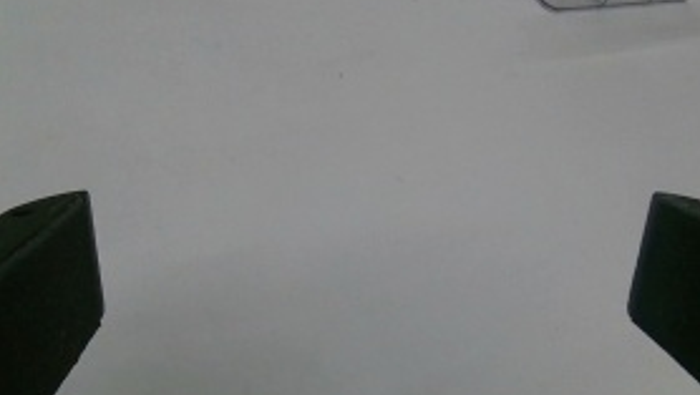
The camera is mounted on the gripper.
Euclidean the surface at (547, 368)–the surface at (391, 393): 55 mm
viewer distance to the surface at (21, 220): 77 mm
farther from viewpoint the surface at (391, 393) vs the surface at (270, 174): The surface at (270, 174)
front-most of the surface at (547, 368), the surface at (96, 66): The surface at (547, 368)
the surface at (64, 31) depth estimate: 238 mm
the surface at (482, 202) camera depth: 225 mm
